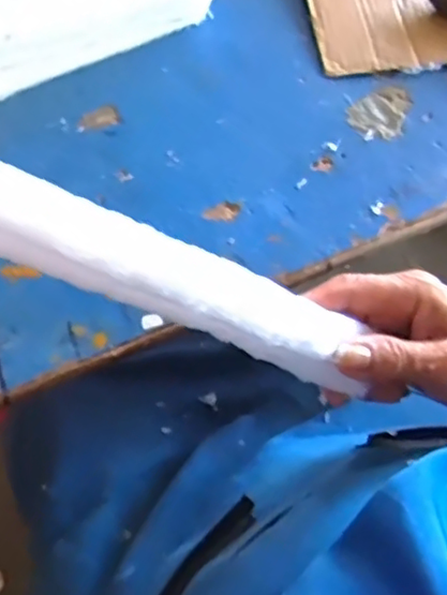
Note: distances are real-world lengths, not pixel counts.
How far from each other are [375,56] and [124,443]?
0.38 meters

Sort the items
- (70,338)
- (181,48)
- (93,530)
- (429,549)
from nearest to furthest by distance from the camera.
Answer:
(429,549) → (70,338) → (93,530) → (181,48)

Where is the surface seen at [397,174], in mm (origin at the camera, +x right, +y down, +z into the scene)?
(125, -90, 457)

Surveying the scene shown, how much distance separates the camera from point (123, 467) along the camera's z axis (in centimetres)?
51.2

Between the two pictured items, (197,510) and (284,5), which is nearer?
(197,510)

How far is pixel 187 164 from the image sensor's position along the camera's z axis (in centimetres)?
44.9

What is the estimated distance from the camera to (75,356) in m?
0.38

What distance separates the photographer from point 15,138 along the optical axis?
1.472ft

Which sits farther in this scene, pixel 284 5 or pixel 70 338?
pixel 284 5

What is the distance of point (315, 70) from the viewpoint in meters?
0.49

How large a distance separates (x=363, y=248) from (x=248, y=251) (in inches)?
3.11

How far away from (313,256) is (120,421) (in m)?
0.25

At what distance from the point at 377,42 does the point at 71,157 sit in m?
0.26

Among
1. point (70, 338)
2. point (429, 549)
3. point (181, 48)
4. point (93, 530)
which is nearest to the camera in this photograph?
point (429, 549)

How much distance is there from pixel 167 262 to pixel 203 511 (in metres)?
0.19

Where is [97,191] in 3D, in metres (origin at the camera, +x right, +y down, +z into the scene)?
(-0.087, -0.074, 0.433)

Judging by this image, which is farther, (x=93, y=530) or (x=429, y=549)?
(x=93, y=530)

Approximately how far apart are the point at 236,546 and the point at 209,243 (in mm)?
186

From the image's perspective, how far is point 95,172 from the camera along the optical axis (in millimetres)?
442

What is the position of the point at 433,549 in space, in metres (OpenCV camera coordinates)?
(0.063, 0.075, 0.202)

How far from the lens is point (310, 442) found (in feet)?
1.34

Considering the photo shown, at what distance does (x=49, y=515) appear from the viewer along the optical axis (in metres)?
0.47

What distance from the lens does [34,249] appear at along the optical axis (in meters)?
0.24
